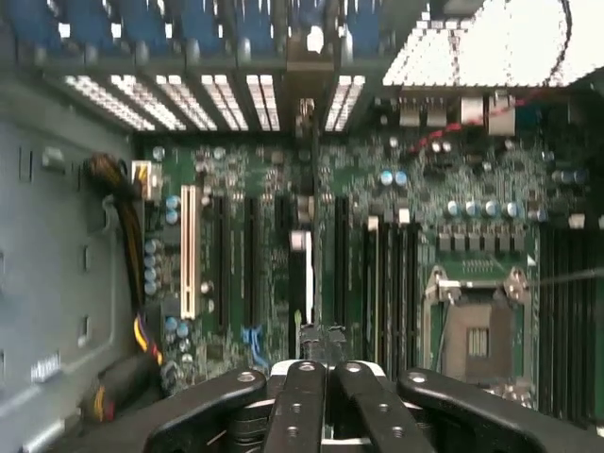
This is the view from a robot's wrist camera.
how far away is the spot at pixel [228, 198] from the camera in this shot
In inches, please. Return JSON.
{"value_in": 10.0}
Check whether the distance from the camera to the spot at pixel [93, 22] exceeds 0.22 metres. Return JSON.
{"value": false}
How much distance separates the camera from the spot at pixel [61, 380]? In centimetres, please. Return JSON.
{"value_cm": 17.8}
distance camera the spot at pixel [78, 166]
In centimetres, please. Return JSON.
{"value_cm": 19.1}
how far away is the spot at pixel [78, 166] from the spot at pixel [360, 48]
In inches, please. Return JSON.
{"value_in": 6.0}
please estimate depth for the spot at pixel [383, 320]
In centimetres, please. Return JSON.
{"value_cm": 25.3}
